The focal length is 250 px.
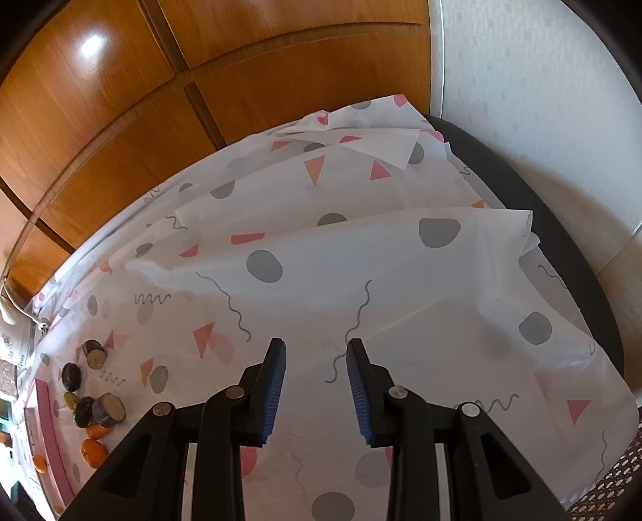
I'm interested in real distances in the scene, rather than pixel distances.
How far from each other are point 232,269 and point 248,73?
10.61 inches

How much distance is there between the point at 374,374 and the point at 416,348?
0.094 metres

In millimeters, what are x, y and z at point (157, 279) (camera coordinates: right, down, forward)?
(-181, 0, 241)

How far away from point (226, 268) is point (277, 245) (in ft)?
0.181

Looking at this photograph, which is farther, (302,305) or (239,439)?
(302,305)

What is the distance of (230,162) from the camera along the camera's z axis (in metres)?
0.314

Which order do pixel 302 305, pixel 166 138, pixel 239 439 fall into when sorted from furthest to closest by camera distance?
pixel 166 138 → pixel 302 305 → pixel 239 439

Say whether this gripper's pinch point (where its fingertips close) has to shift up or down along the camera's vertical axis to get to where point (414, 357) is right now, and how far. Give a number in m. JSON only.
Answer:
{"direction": "down", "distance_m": 0.020}

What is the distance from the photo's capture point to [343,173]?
24.8 centimetres

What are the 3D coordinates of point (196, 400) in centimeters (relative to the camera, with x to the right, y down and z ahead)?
(-10.3, 10.5, 17.8)

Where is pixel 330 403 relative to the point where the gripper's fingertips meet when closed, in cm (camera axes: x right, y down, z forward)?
(0.9, 5.2, 3.1)

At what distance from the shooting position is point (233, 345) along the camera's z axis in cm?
19.8

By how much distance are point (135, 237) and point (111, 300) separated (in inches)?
3.88

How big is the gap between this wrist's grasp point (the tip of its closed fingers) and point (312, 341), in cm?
5.7

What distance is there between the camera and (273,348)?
107 mm

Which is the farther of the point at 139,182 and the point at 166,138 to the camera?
the point at 139,182

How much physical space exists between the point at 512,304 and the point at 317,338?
0.150 m

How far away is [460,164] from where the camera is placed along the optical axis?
0.806 ft

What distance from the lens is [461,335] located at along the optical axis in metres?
0.162

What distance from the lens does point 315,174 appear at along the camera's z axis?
0.249 m

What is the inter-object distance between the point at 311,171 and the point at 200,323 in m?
0.193

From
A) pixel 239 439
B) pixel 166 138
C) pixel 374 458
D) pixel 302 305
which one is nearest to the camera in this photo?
pixel 239 439

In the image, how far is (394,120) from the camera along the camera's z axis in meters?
0.243

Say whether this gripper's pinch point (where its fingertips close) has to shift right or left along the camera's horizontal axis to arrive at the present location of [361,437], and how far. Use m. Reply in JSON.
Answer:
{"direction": "right", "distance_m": 0.031}

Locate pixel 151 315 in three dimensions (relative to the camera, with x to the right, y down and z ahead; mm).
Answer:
(-187, 40, 233)

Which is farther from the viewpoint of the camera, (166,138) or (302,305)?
(166,138)

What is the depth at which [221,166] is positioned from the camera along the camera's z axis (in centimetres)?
31.4
